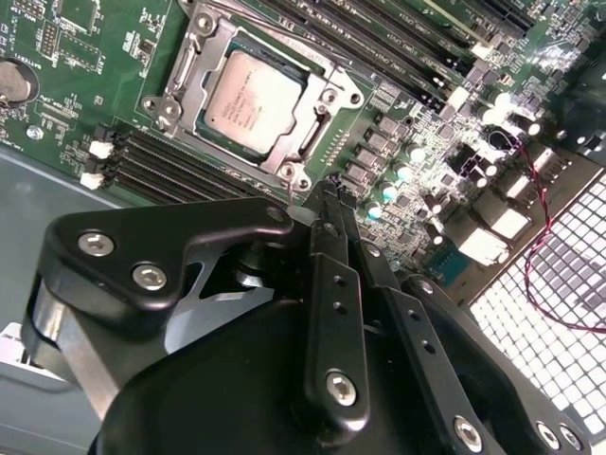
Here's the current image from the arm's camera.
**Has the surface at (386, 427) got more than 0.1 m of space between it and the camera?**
No.

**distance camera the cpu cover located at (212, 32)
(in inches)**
7.0 in.

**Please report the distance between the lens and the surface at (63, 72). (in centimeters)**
19.2 cm.

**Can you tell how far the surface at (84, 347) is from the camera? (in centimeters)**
6.7 cm.

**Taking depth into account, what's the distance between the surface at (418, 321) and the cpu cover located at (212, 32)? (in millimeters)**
161 mm.

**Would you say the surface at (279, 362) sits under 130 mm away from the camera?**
Yes.

